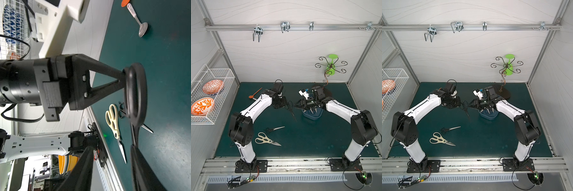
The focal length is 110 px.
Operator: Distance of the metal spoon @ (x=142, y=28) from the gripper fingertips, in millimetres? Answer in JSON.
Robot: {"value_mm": 351}
